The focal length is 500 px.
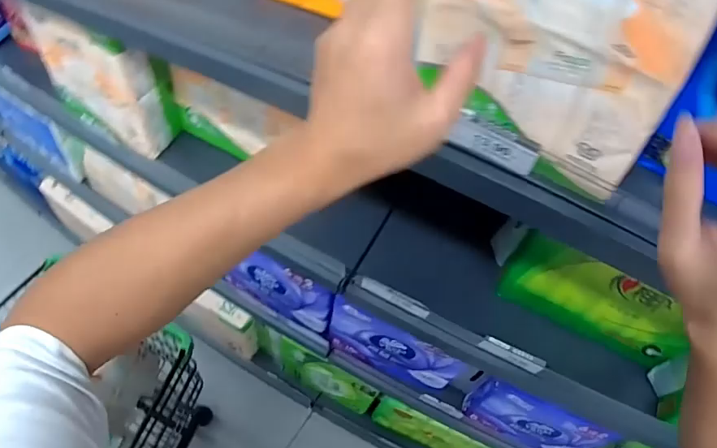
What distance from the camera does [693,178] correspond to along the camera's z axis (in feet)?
0.634

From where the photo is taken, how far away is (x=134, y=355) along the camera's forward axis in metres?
0.900

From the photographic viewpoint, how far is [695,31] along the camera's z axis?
0.252 m

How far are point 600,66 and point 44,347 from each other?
1.311ft

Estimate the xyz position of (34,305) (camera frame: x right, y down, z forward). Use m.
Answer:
(-0.191, 0.056, 0.253)

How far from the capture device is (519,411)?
83.3 centimetres

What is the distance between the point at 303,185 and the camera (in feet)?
0.870

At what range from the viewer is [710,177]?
0.190 m

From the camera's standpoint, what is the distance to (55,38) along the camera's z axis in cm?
65.0

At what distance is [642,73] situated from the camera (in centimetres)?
29.6

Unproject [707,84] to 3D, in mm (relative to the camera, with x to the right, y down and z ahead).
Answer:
(306, -101, 337)

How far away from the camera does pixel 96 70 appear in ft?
2.208

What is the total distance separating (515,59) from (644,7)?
11.0 cm

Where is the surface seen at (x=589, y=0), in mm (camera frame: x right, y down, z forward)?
(156, -134, 275)
